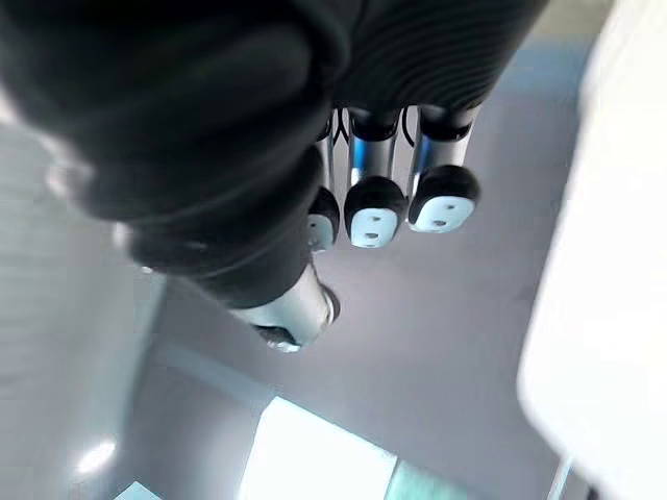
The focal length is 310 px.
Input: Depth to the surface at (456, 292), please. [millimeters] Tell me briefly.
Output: About 1293 millimetres.
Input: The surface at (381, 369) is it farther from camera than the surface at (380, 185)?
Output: Yes.
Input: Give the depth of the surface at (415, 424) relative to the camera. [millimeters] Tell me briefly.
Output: I'd estimate 1345 millimetres.
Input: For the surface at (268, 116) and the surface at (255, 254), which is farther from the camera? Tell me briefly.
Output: The surface at (255, 254), by depth.
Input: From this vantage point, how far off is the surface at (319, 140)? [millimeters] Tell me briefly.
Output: 106 millimetres.
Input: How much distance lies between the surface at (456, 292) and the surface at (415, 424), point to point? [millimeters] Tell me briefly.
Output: 595 millimetres
